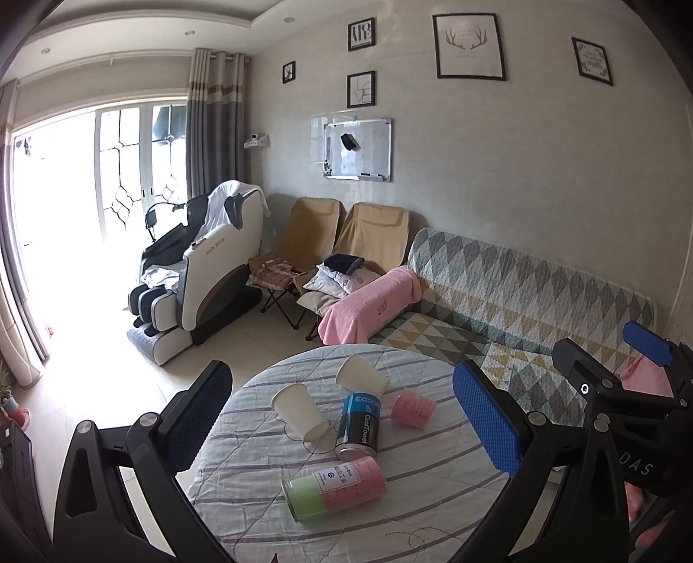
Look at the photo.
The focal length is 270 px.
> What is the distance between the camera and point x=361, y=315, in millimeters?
Point x=361, y=315 is at a depth of 1110 millimeters.
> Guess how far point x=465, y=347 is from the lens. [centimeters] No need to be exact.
Along the camera's viewing axis, point x=465, y=347 is 117 centimeters out.
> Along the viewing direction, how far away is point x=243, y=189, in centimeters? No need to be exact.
Point x=243, y=189 lies at roughly 199 centimeters from the camera.
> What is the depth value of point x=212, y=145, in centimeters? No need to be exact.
Relative to the camera, point x=212, y=145 sits at a depth of 215 centimeters.
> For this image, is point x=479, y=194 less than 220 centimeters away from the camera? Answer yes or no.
Yes
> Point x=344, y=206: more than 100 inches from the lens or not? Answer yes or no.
No
